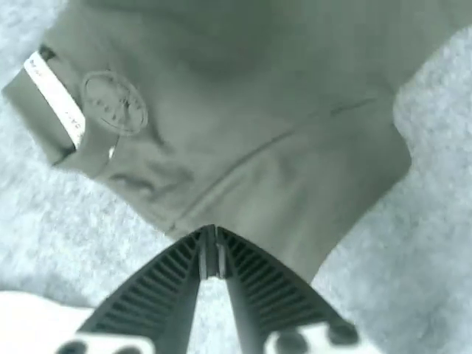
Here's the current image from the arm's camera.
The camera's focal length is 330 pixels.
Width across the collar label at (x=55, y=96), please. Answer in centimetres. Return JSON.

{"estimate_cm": 1.2}

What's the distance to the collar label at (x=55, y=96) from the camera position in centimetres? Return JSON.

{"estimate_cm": 17.5}

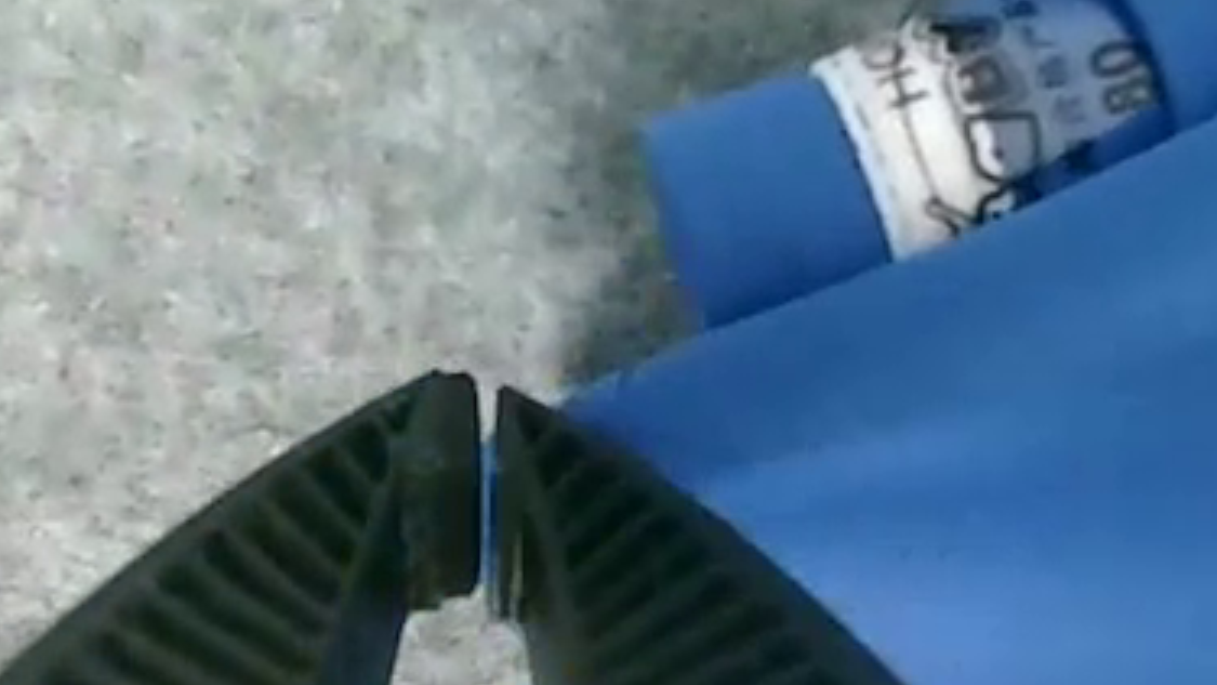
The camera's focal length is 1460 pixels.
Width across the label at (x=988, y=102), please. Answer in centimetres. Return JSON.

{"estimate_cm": 2.5}

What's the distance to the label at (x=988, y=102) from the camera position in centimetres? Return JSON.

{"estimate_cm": 12.4}

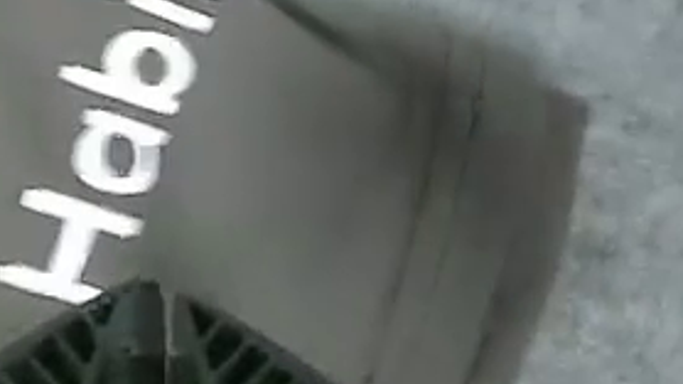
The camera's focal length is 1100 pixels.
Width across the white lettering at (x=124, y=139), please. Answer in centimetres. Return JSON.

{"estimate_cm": 1.6}

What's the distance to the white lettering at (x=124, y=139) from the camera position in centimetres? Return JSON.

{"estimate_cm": 19.7}

